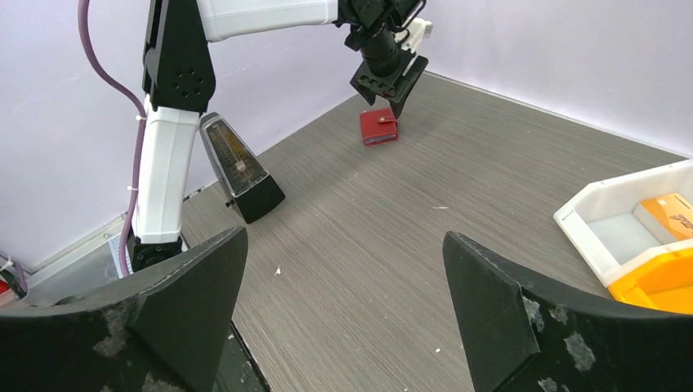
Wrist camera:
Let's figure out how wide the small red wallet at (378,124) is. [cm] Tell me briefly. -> The estimated width of the small red wallet at (378,124) is 7.8 cm.
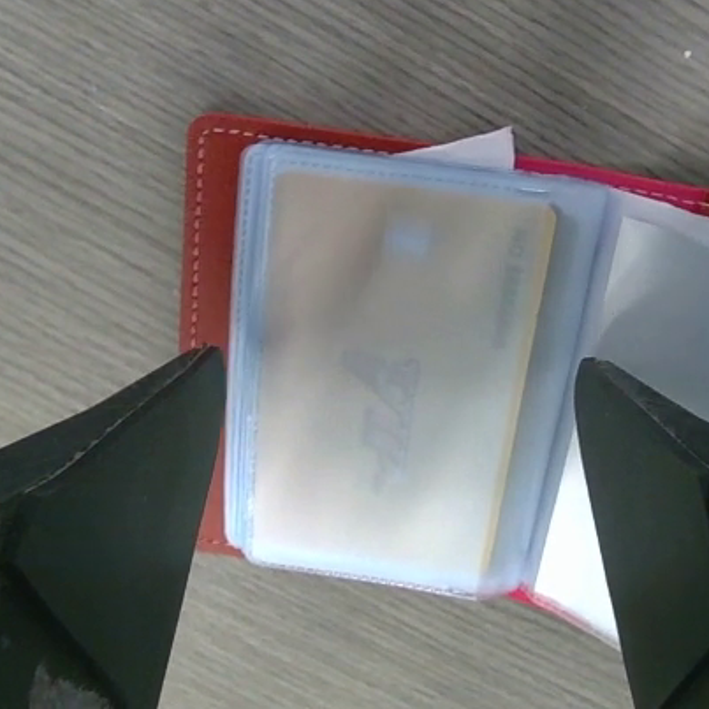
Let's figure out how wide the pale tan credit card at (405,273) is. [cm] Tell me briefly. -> The estimated width of the pale tan credit card at (405,273) is 5.4 cm.
